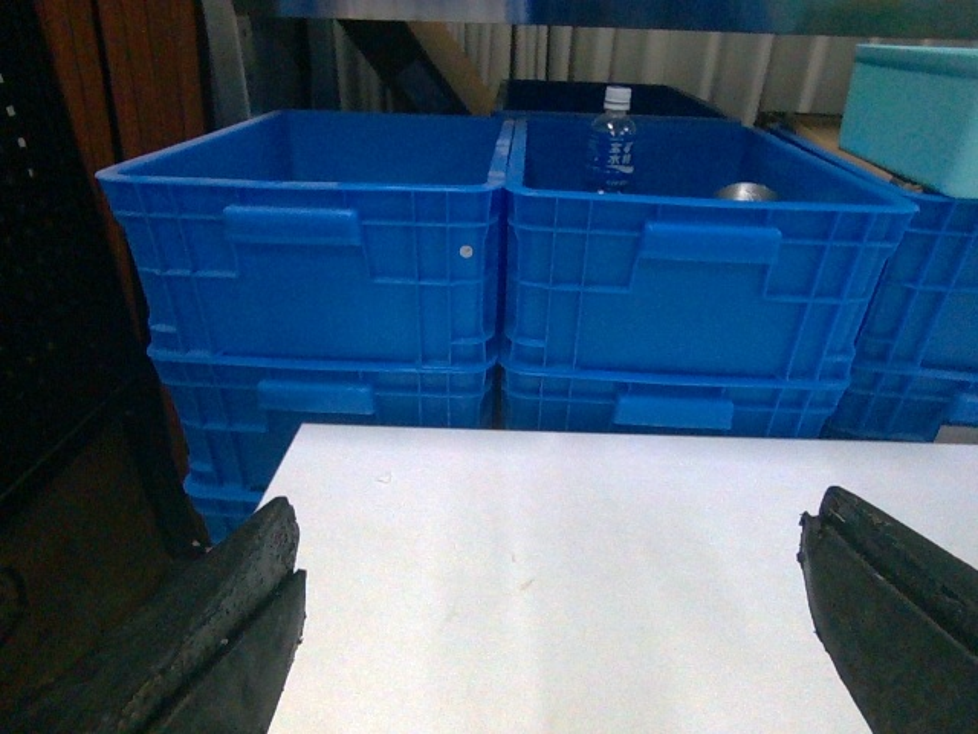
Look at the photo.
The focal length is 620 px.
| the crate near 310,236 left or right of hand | left |
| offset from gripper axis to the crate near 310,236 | 15.2 centimetres left, then 7.5 centimetres down |
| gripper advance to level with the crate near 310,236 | 38.8 centimetres |
